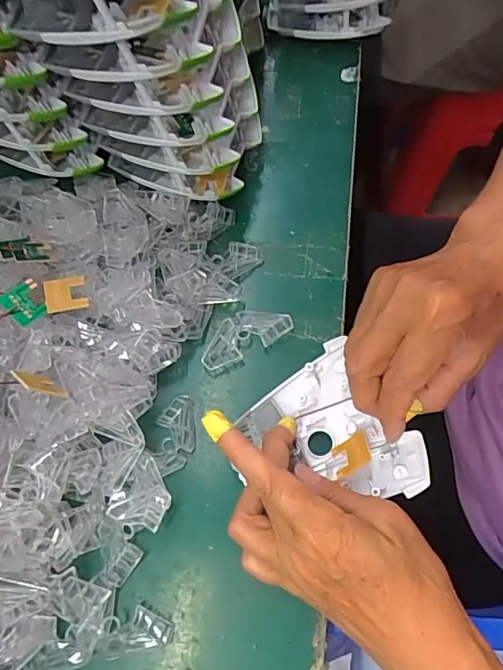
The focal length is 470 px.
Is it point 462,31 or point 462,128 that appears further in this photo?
point 462,128

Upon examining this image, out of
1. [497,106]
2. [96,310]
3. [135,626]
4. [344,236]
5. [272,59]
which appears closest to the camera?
[135,626]

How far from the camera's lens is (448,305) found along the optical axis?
8.91 inches

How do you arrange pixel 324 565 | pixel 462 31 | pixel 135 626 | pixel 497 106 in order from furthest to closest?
pixel 497 106 → pixel 462 31 → pixel 135 626 → pixel 324 565

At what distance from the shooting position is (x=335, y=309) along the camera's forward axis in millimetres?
344

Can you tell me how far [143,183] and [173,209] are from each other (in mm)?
47

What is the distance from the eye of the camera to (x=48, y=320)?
0.307 m

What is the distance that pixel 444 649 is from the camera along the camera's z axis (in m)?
0.206

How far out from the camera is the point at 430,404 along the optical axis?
0.856 feet

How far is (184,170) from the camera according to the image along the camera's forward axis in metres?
0.349

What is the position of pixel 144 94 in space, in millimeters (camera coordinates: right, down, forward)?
(-65, -145, 304)

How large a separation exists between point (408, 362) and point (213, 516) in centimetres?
15.6

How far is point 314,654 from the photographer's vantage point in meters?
0.254

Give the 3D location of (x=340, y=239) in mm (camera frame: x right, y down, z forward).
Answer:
(70, -73, 370)

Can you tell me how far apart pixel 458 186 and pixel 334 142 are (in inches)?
36.52

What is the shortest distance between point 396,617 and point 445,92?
78.7 cm

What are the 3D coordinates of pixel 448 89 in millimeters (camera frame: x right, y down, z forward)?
(304, -374, 743)

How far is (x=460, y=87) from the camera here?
0.743 m

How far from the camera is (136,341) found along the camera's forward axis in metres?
0.308

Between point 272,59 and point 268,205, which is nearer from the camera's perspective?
point 268,205

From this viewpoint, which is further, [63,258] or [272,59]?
[272,59]

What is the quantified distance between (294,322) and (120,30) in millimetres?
196
